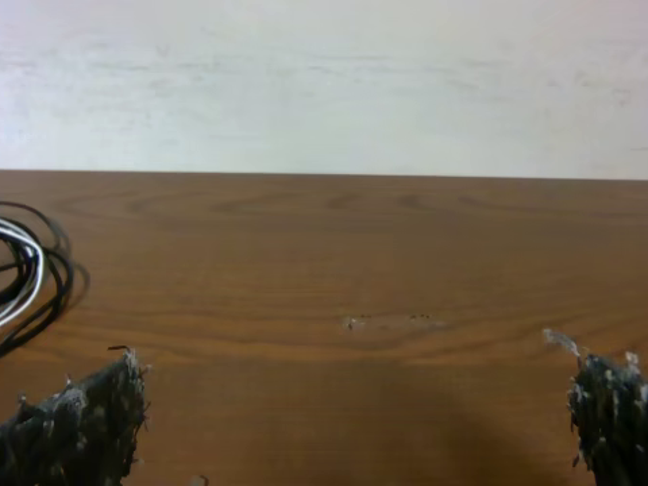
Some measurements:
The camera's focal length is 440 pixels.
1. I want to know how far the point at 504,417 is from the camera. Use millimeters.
Approx. 281 millimeters
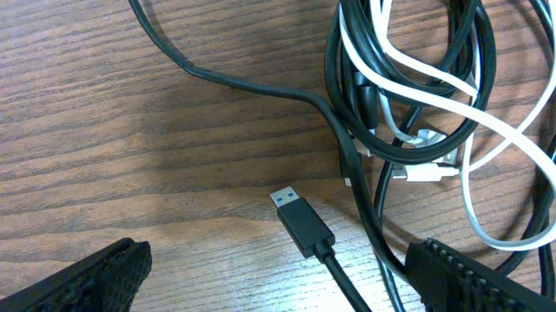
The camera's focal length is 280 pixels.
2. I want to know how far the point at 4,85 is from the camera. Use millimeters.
Approx. 157 millimeters
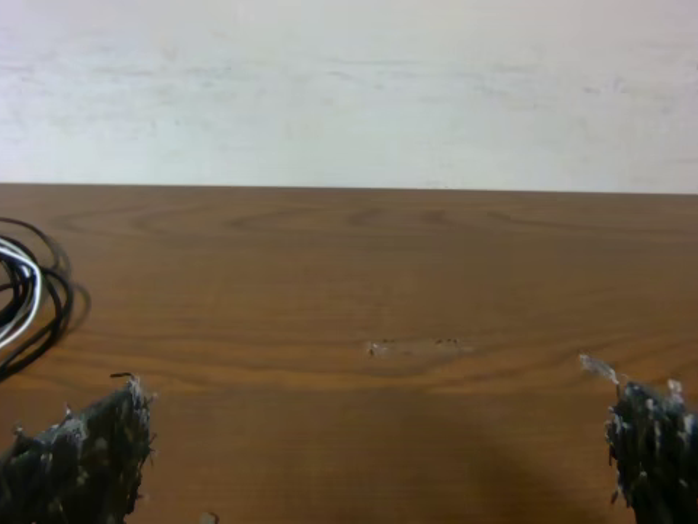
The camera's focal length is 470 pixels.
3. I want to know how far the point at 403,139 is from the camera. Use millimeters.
Approx. 586 millimeters
